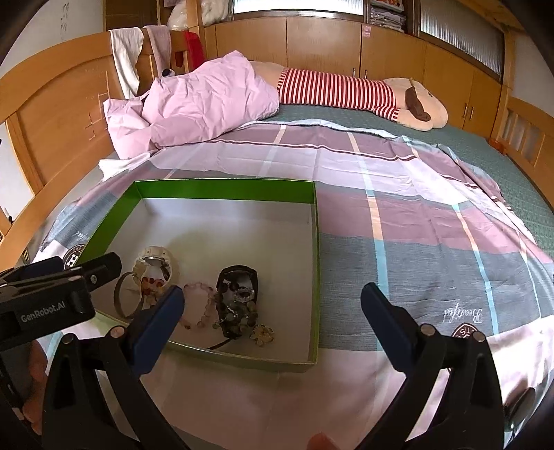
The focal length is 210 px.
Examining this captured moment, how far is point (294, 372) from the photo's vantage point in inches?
6.36

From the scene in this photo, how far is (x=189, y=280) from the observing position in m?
0.241

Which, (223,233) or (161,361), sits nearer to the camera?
(161,361)

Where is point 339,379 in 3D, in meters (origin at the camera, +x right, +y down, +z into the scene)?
(0.063, 0.146, 0.157)

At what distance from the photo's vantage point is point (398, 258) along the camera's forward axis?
0.250m

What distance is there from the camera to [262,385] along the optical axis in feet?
0.516

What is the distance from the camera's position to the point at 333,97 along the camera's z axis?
754mm

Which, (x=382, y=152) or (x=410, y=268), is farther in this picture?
(x=382, y=152)

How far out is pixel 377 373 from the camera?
154 millimetres

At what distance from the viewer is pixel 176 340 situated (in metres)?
0.186

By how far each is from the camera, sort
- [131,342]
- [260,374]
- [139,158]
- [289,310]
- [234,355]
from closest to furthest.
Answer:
1. [131,342]
2. [234,355]
3. [260,374]
4. [289,310]
5. [139,158]

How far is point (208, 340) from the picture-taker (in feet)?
0.618

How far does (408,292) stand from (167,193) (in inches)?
13.97

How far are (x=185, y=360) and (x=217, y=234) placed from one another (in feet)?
0.568

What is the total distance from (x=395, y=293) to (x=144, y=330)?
0.821 ft

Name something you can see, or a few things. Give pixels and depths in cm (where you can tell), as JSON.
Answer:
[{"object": "patchwork bedsheet", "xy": [433, 222], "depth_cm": 29.4}, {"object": "wooden headboard", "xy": [62, 114]}]

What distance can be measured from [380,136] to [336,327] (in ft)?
1.848

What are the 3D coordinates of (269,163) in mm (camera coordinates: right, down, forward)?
(-9, -130, 433)
